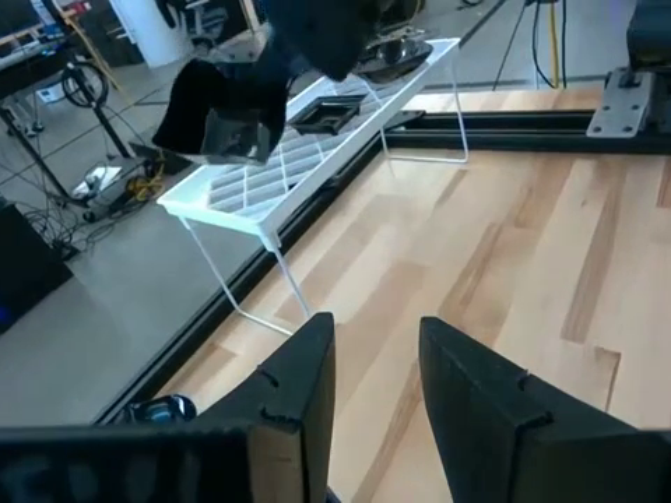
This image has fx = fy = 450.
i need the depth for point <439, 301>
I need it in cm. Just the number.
42.6
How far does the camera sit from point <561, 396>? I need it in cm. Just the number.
6.7
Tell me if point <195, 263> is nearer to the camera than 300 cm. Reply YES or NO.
YES
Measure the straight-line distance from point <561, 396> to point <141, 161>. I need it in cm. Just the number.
357.2
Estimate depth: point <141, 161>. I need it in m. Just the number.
3.272
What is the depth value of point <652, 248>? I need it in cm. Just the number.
39.9
